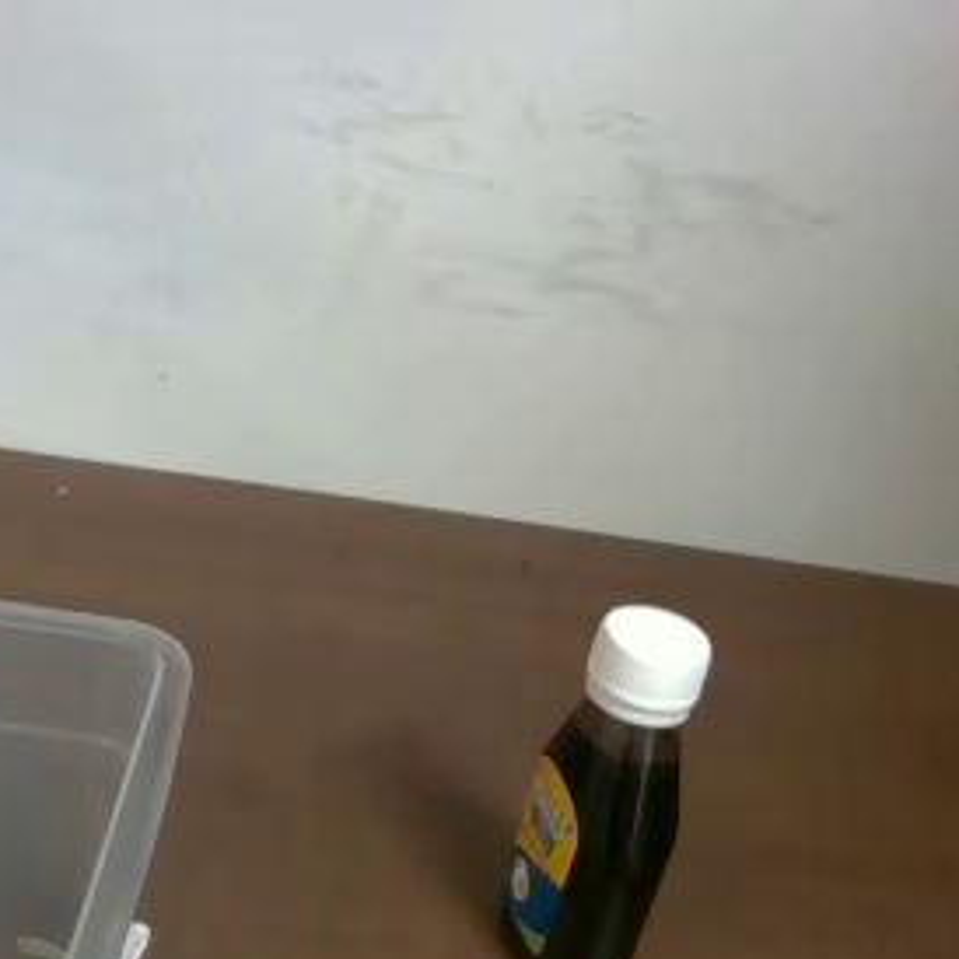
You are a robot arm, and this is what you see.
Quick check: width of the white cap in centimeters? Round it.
about 3 cm

